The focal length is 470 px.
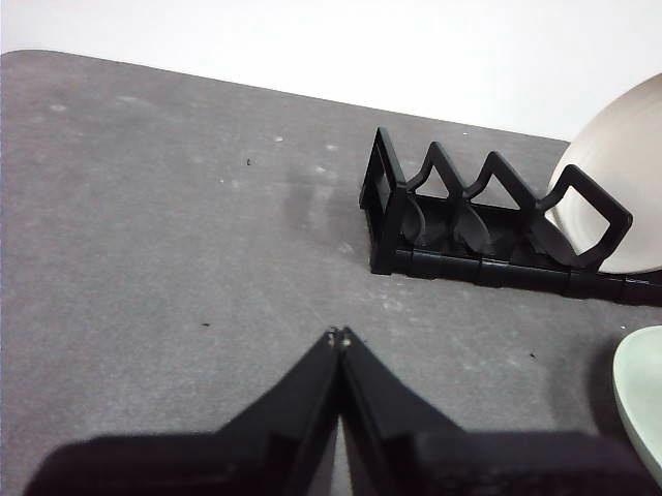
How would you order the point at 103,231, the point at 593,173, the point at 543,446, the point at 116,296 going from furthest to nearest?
the point at 593,173 > the point at 103,231 > the point at 116,296 > the point at 543,446

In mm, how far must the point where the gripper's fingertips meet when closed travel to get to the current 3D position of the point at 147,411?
148

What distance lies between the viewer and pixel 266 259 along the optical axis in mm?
355

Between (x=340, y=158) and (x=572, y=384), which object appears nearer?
(x=572, y=384)

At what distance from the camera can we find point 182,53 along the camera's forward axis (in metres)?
0.683

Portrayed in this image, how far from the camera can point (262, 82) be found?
0.714 m

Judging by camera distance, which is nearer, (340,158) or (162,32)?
(340,158)

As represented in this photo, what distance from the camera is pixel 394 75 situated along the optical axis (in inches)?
28.37

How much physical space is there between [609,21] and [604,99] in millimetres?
121

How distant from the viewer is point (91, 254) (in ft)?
1.052

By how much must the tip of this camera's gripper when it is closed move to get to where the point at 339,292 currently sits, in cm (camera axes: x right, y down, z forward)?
(0.1, 0.5, 20.7)

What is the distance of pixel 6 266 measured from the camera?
297mm

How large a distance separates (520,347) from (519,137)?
0.523m

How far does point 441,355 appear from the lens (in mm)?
306

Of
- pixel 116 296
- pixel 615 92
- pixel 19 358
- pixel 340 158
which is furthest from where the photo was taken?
pixel 615 92

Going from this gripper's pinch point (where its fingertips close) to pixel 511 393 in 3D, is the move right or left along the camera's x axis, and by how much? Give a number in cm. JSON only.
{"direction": "right", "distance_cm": 10.7}

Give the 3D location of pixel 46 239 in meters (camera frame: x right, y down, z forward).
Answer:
(-0.201, -0.006, 0.325)

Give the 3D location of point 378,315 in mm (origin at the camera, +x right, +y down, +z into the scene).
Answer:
(27, 47, 327)

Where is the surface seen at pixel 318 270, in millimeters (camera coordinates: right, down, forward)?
(-16, 17, 357)

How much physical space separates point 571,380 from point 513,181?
169mm

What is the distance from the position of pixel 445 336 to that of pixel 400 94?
1.690 feet

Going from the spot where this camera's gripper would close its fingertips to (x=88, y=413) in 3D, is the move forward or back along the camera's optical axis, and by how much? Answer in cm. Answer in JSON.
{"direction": "forward", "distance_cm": 9.4}

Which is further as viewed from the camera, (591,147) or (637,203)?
(591,147)

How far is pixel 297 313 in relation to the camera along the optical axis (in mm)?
313

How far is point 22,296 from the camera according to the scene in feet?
0.915

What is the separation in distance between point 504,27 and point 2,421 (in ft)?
2.401

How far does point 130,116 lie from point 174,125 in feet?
0.159
